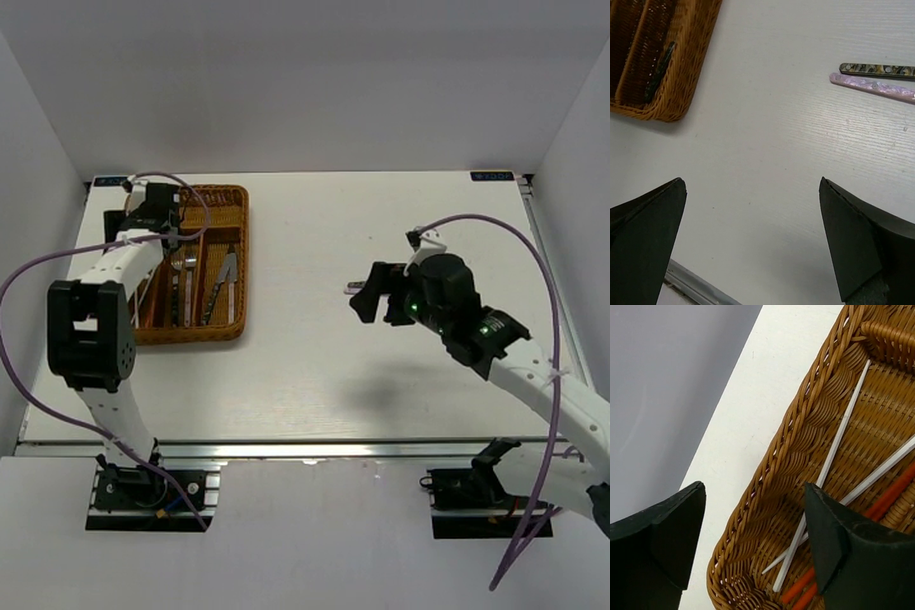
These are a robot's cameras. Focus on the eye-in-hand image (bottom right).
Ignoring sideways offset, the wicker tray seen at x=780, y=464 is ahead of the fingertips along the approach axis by 4.7 centimeters.
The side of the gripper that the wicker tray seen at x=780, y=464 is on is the right.
